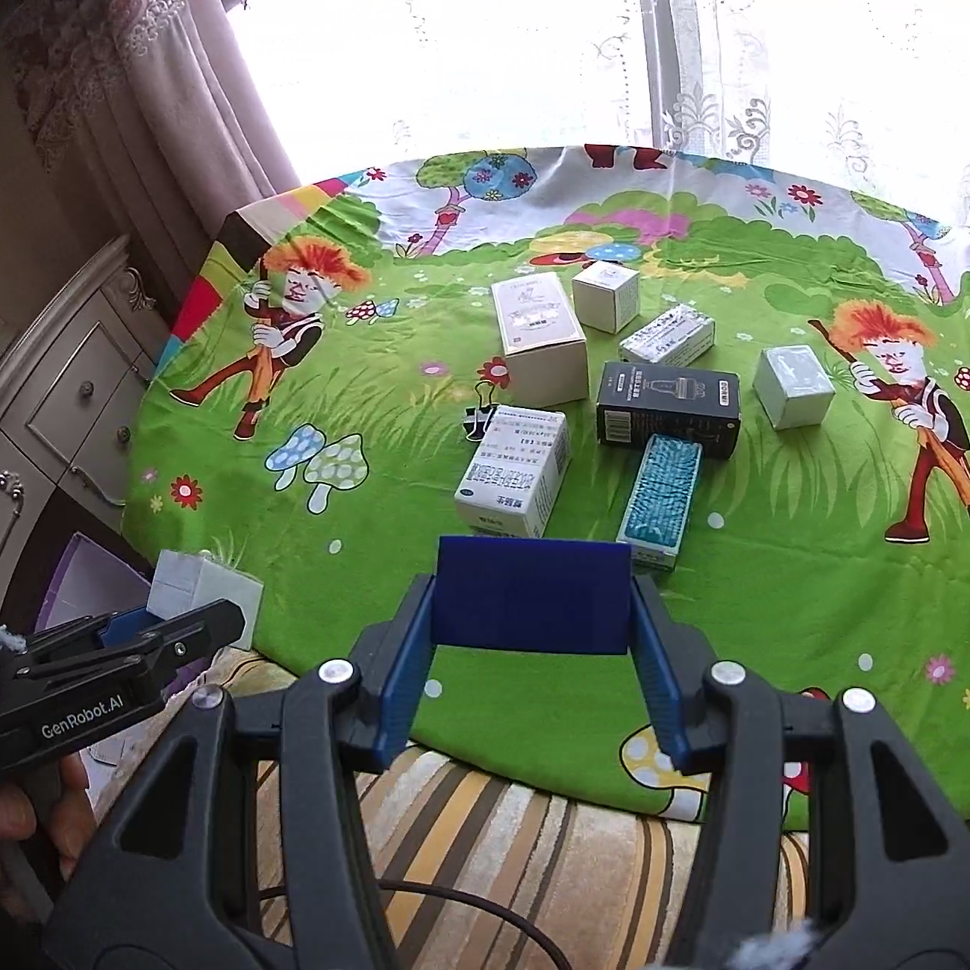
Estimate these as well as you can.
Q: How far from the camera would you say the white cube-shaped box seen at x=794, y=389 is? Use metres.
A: Approximately 0.250 m.
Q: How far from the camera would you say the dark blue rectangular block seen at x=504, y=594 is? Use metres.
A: Approximately 0.102 m.
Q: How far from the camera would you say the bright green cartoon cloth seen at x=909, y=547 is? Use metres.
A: Approximately 0.207 m.
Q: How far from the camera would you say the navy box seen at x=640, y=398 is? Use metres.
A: Approximately 0.253 m.
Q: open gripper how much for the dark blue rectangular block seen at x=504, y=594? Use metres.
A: Approximately 0.026 m.
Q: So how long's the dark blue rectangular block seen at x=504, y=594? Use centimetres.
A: Approximately 4.7 cm.
